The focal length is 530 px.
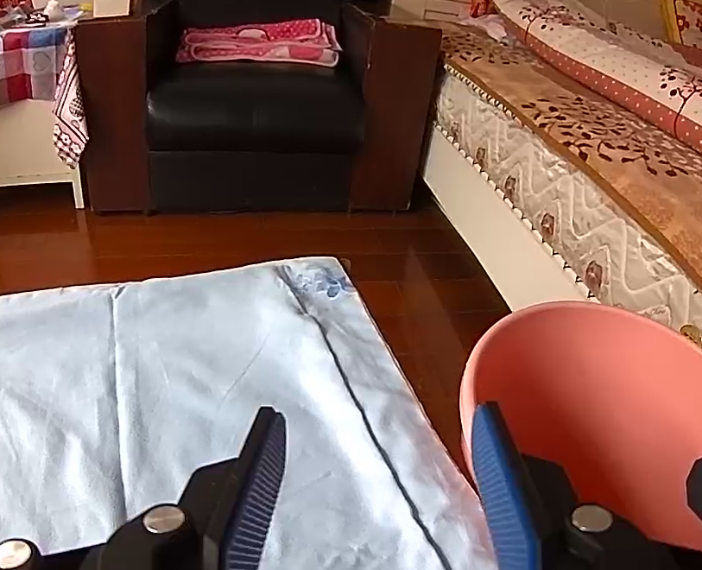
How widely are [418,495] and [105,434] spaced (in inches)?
7.12

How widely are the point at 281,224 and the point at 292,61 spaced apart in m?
0.461

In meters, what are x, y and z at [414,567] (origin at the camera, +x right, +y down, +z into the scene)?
(0.029, 0.138, 0.232)

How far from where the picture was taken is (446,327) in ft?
3.814

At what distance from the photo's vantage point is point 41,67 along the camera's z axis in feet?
3.613

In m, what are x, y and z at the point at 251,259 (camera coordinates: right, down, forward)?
(-0.242, -0.062, 1.279)

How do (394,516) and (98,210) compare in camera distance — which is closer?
(394,516)

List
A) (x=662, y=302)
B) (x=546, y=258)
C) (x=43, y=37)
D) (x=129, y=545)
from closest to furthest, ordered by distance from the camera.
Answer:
(x=129, y=545) → (x=662, y=302) → (x=546, y=258) → (x=43, y=37)

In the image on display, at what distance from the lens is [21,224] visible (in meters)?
1.298

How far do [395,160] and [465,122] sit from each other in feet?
0.853

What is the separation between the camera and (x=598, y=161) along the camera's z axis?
2.483ft

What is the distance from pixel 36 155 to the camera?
4.141 feet

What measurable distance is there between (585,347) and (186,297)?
11.83 inches

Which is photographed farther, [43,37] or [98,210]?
[98,210]

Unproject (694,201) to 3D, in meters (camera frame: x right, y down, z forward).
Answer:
(0.494, -0.121, 0.644)

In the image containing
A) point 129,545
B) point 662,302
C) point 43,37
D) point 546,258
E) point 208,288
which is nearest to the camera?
point 129,545

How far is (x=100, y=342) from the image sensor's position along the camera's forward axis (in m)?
0.331

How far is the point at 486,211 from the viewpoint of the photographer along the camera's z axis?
1.134m

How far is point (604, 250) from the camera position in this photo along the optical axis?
29.60 inches

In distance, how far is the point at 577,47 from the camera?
1121 mm

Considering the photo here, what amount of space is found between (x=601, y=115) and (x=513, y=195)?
0.244 metres

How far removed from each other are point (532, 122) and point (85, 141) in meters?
1.019

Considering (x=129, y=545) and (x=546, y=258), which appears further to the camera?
(x=546, y=258)
